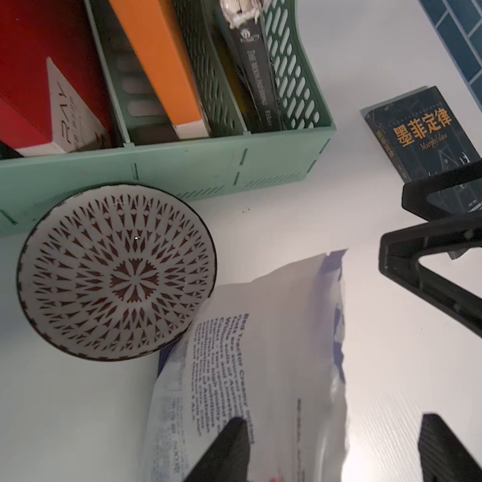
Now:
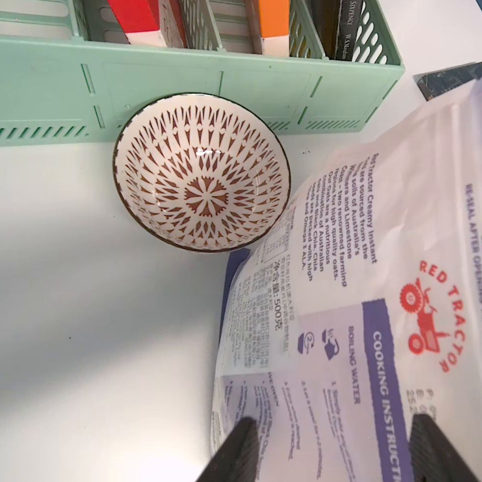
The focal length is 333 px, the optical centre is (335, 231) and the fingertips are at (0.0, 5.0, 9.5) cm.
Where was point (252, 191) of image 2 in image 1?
[183, 269]
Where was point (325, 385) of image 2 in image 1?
out of view
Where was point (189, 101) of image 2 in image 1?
[103, 193]
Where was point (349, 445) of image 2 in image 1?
out of view
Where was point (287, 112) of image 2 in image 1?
[217, 180]
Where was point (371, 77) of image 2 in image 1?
[301, 139]
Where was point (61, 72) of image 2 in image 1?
out of view
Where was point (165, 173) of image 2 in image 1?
[86, 264]
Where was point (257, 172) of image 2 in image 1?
[187, 250]
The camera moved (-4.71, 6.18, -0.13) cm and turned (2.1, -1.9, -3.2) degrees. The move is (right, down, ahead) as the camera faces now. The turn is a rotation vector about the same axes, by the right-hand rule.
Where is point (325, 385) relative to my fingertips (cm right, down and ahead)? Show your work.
In image 1: out of view, so can't triangulate
Depth: about 12.2 cm
Right of the camera: about -0.3 cm
Down from the camera: about 5.3 cm
Offset = (right, down, depth) - fingertips = (-0.3, 5.3, 12.2) - (0.0, 5.0, 9.5) = (-0.3, 0.3, 2.7) cm
Between the fingers? no
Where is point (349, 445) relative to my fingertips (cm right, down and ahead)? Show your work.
In image 1: out of view, so can't triangulate
Depth: about 11.4 cm
Right of the camera: about 0.5 cm
Down from the camera: about 6.8 cm
Offset = (right, down, depth) - fingertips = (0.5, 6.8, 11.4) - (0.0, 5.0, 9.5) = (0.5, 1.8, 1.9) cm
Between the fingers? no
